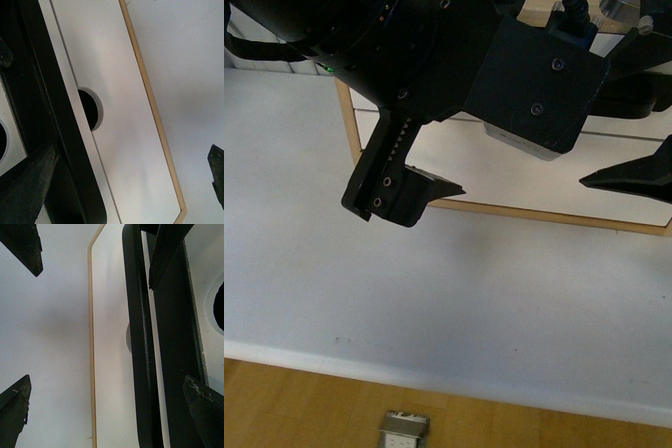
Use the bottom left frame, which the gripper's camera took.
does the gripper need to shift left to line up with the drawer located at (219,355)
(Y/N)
N
